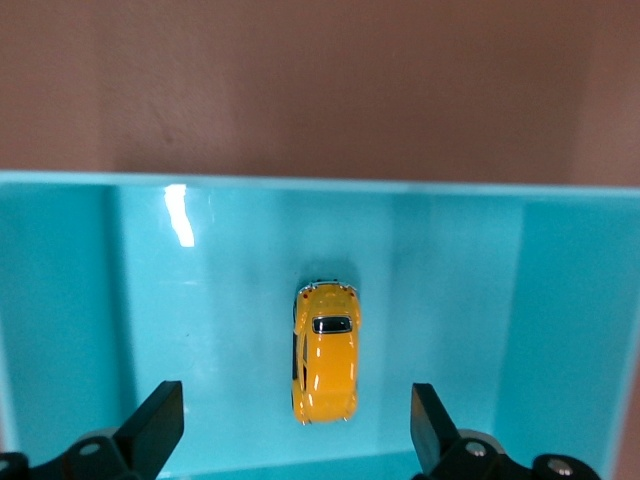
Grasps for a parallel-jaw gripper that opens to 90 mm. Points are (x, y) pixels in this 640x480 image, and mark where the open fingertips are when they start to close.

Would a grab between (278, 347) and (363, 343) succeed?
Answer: Yes

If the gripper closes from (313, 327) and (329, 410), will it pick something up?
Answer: No

